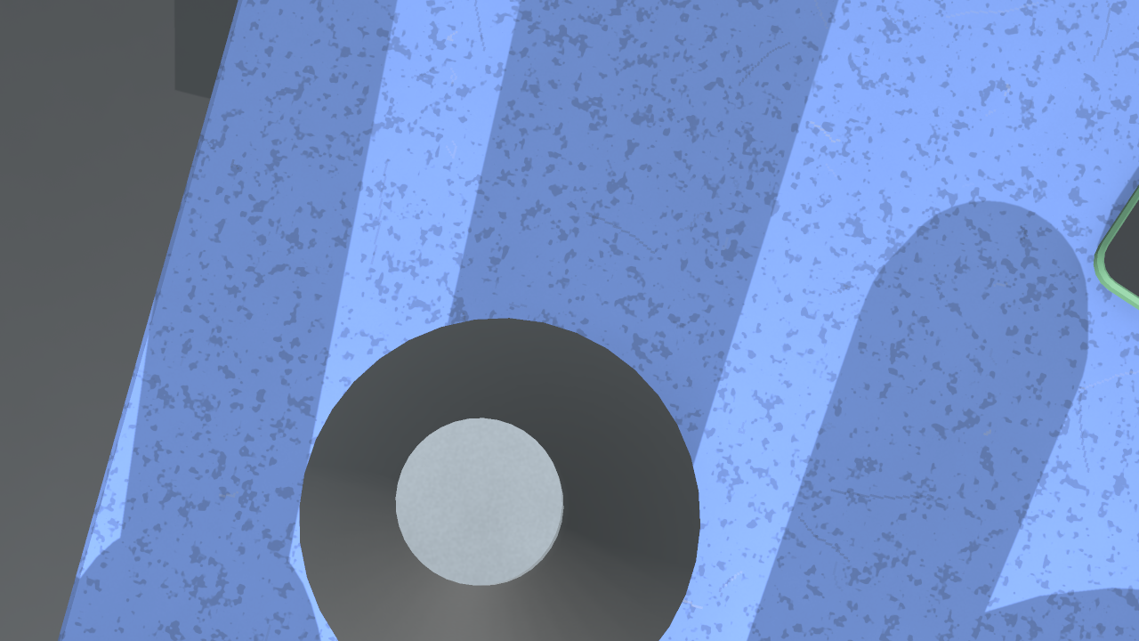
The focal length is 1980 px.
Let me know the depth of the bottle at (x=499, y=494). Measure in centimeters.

About 35.7 cm

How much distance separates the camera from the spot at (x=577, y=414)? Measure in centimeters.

About 40.3 cm

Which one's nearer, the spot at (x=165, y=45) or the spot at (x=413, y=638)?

The spot at (x=413, y=638)

